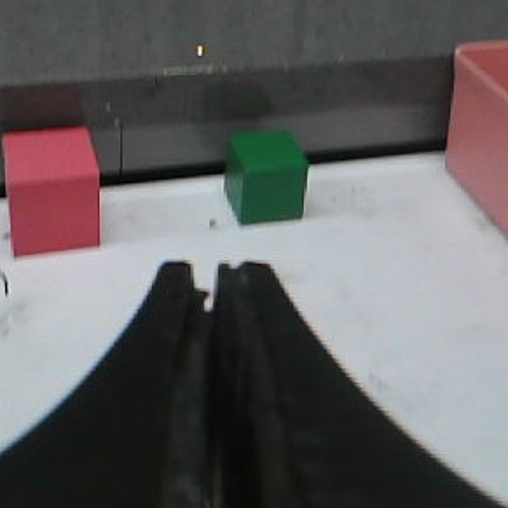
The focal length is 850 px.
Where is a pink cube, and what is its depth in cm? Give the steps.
Pixel: (51, 163)
Edges: (47, 129), (59, 248)
Size in the image = sqrt((59 - 47)**2 + (248 - 129)**2) = 120 px
Real size ~ 8.2 cm
Depth = focal length * real size / size in the image = 850 * 8.2 / 120 = 58.1 cm
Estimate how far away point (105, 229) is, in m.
0.611
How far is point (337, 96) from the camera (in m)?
0.668
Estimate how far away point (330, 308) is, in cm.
55.2
